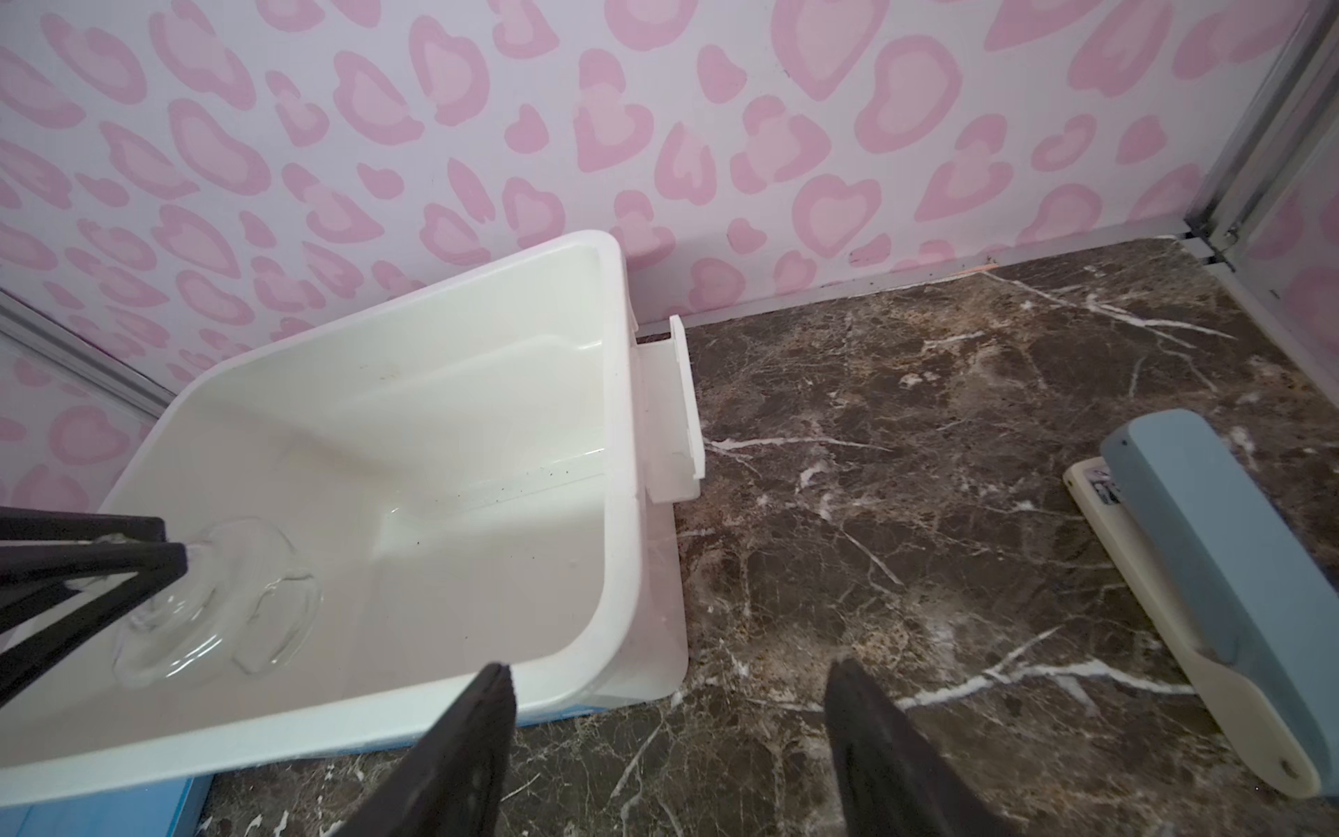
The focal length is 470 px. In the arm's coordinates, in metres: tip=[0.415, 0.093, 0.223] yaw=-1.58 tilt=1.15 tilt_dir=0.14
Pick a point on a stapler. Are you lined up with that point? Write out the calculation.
Stapler: pixel (1197, 597)
Where the gripper would land if lowered straight down: (780, 765)
Offset right in the image ≈ 0.201 m
Offset up in the image ≈ 0.053 m
Image right, in the arm's axes = (cos(yaw), sin(yaw)) = (cos(-1.58), sin(-1.58)) = (-0.009, -1.000)
Image up, in the arm's axes = (-sin(yaw), cos(yaw)) = (1.000, -0.009)
Move = offset right × image right + offset up × image up = 0.201 × (-0.009, -1.000) + 0.053 × (1.000, -0.009) = (0.051, -0.201) m
Goal = tip + move = (0.415, 0.093) + (0.051, -0.201) = (0.466, -0.108) m
Distance to move = √(0.051² + (-0.201)²) = 0.207 m
Lined up (within 0.02 m)? 0.207 ≥ 0.02, so no
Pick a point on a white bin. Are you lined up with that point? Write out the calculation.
White bin: pixel (462, 440)
Where the gripper would land if lowered straight down: (780, 765)
Offset right in the image ≈ -0.214 m
Offset up in the image ≈ 0.203 m
Image right, in the arm's axes = (cos(yaw), sin(yaw)) = (cos(-1.58), sin(-1.58)) = (-0.009, -1.000)
Image up, in the arm's axes = (-sin(yaw), cos(yaw)) = (1.000, -0.009)
Move = offset right × image right + offset up × image up = -0.214 × (-0.009, -1.000) + 0.203 × (1.000, -0.009) = (0.205, 0.212) m
Goal = tip + move = (0.415, 0.093) + (0.205, 0.212) = (0.620, 0.305) m
Distance to move = √(0.205² + 0.212²) = 0.295 m
Lined up (within 0.02 m)? 0.295 ≥ 0.02, so no
